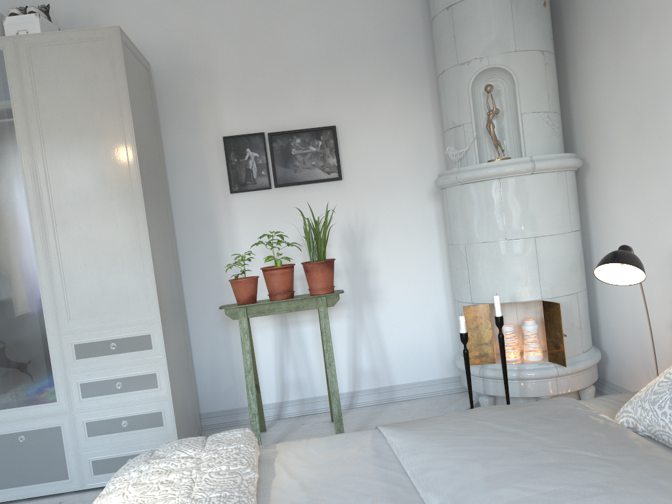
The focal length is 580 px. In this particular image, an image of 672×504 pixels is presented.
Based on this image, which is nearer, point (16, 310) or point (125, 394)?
point (125, 394)

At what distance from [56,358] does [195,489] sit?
1.86 metres

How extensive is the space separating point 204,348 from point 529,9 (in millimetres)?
2599

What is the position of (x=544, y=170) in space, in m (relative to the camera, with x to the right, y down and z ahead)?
(1.03, -0.45, 2.87)

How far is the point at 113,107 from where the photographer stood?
274 centimetres

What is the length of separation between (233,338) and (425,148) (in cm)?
167

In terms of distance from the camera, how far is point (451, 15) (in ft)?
9.87

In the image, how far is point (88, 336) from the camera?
9.10 feet

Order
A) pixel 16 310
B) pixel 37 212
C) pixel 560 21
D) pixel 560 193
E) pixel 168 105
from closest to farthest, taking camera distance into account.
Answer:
pixel 37 212, pixel 560 193, pixel 560 21, pixel 168 105, pixel 16 310

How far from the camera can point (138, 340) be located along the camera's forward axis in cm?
280

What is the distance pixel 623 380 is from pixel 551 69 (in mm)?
1673

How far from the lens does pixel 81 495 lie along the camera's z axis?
277 cm

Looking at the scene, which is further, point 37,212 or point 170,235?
point 170,235

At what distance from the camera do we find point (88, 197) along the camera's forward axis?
275 centimetres

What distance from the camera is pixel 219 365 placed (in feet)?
11.7

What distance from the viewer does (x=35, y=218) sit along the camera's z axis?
2.73 m

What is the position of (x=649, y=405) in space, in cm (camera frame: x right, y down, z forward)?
(72, 33, 134)

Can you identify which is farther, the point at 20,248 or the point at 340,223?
the point at 20,248

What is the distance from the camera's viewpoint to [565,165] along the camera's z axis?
2887mm

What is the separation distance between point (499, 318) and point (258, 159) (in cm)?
172

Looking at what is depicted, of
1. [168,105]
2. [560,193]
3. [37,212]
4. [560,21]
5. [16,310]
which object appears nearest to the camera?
[37,212]

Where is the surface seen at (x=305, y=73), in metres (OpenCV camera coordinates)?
(-0.19, -1.15, 3.53)

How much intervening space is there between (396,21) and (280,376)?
230cm
